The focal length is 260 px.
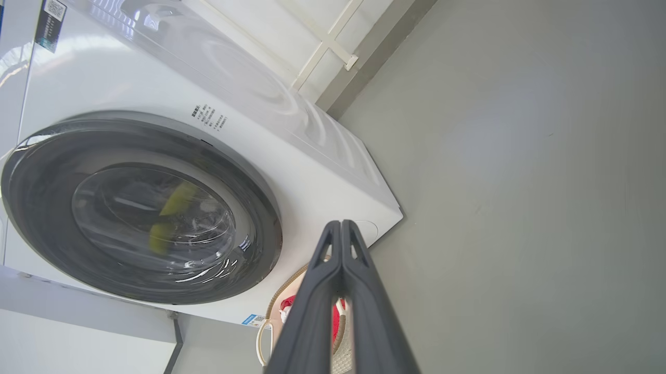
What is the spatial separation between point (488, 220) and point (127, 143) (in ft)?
1.92

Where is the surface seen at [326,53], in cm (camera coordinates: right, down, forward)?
(-2.2, -57.8, 111.8)

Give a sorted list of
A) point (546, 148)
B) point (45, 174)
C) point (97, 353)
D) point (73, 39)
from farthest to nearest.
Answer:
point (97, 353)
point (546, 148)
point (45, 174)
point (73, 39)

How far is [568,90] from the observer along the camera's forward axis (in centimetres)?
43.1

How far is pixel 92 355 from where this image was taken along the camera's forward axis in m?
1.22

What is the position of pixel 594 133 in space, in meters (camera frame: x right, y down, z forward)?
(0.403, -0.078, 0.373)

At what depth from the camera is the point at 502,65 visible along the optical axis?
57.1 centimetres

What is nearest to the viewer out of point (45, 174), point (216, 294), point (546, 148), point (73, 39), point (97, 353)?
point (73, 39)

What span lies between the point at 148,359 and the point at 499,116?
1.93 meters

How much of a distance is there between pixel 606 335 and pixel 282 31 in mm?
1222

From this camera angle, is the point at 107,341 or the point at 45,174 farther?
the point at 107,341

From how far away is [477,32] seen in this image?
27.16 inches

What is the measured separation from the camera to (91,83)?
1.066ft

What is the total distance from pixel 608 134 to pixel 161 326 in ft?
6.61

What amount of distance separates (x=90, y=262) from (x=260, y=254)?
1.139 feet

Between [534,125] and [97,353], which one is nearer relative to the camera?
[534,125]

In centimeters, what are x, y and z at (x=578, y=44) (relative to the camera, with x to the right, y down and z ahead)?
(45.9, -26.1, 44.9)

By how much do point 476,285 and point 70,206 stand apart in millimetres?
712

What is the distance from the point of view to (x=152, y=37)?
1.178ft

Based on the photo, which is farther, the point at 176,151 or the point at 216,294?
the point at 216,294

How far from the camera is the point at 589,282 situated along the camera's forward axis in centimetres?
30.6

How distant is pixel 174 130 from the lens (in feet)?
1.20

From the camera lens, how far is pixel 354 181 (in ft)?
1.69
